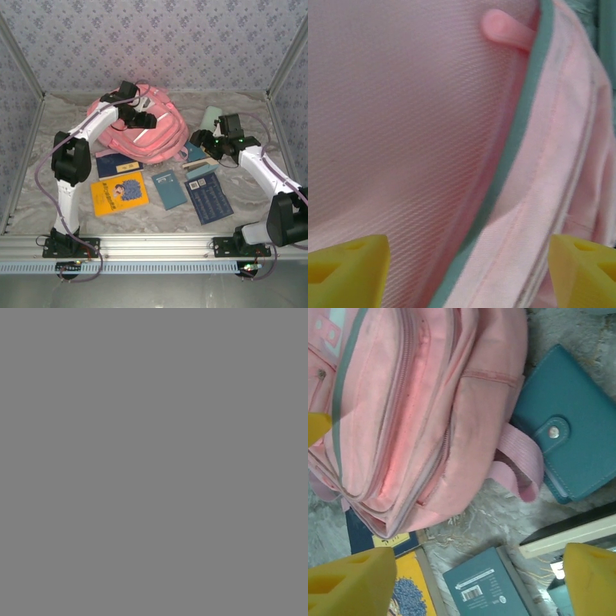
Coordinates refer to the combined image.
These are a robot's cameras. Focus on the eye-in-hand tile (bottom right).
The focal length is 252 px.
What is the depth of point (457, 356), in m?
0.19
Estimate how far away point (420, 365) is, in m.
0.20
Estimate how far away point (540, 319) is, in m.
0.22
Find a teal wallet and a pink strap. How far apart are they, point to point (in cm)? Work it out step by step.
Teal wallet: at (591, 442), depth ≈ 18.1 cm
Pink strap: at (517, 458), depth ≈ 20.8 cm
Difference in the image plane ≈ 5.0 cm
Depth difference = 20.8 - 18.1 = 2.7 cm
Total distance = sqrt(difference in the image plane^2 + depth difference^2) = sqrt(5.0^2 + 2.7^2) = 5.7 cm
